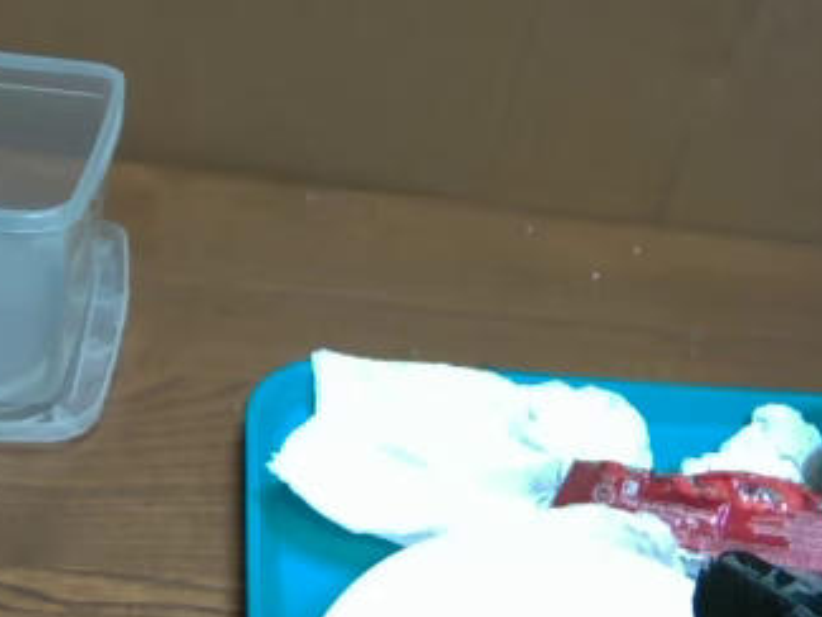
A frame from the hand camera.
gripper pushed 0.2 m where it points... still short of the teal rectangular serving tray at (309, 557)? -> no
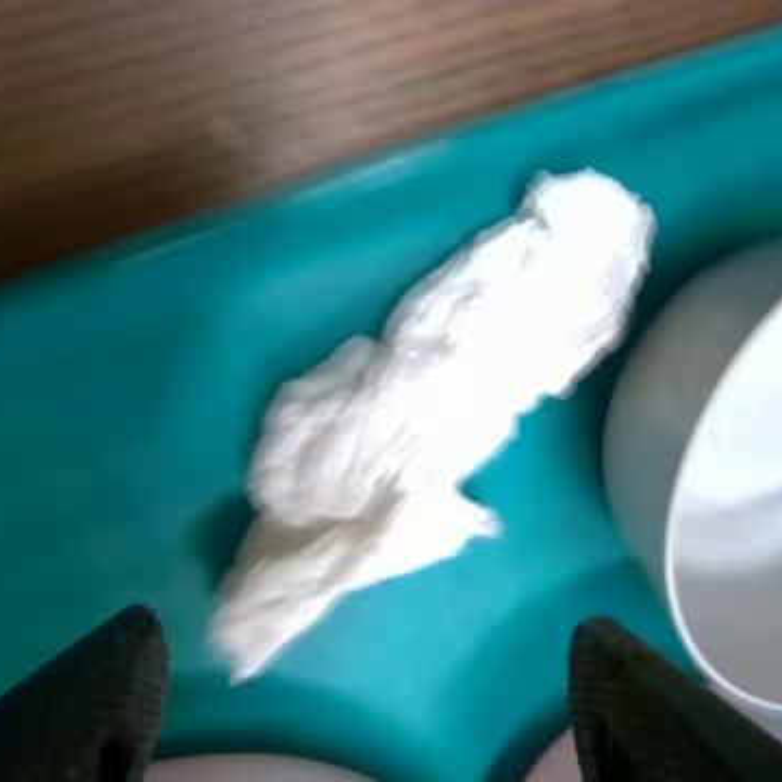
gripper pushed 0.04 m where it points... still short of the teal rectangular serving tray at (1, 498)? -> yes
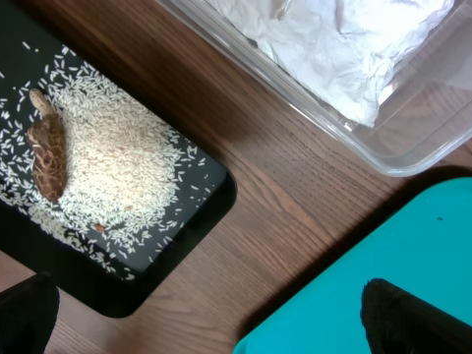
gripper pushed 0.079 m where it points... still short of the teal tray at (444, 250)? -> yes
